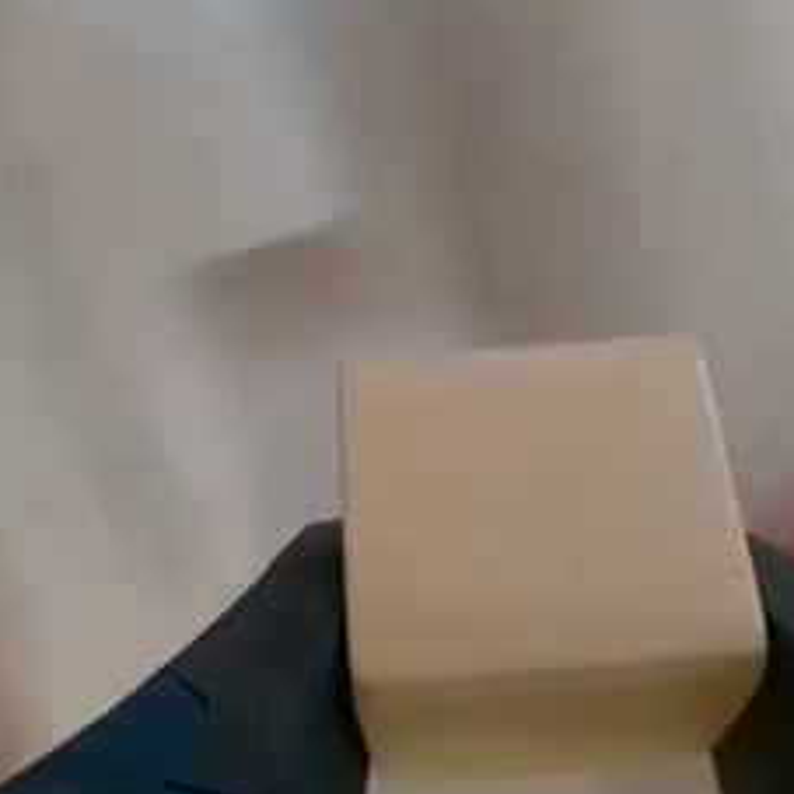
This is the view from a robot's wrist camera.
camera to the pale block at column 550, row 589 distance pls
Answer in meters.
Depth: 0.086 m.
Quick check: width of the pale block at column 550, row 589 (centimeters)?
Approximately 3.0 cm.
